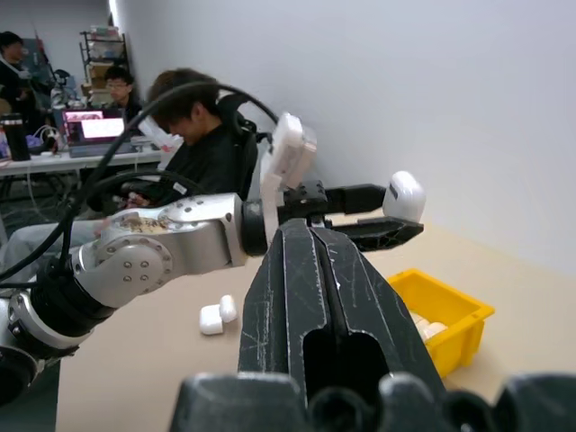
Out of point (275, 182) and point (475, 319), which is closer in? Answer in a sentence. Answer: In this photo, of point (275, 182) and point (475, 319), the one closer to the camera is point (275, 182).
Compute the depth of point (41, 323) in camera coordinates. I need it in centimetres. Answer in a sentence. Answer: The distance from the camera to point (41, 323) is 26.9 cm.
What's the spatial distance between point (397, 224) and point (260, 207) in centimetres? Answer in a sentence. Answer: From point (397, 224) to point (260, 207) it is 10.4 cm.
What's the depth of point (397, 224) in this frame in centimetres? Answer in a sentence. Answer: Measured from the camera, point (397, 224) is 26.0 cm away.
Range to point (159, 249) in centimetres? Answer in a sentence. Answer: The estimated depth of point (159, 249) from the camera is 26.0 cm.
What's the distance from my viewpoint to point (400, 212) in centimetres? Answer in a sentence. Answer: Point (400, 212) sits 26.6 cm from the camera.
